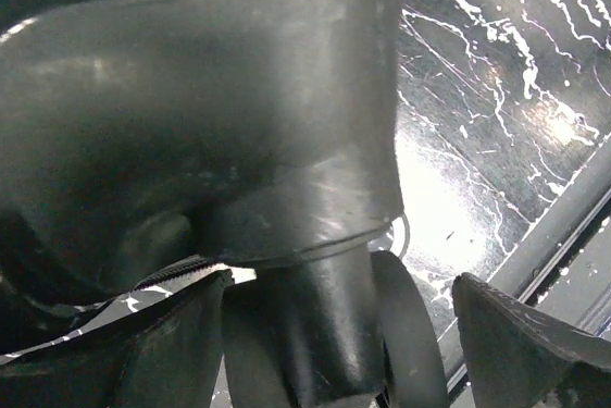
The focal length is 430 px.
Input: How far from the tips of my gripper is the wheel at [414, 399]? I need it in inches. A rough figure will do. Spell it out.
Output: Two inches.
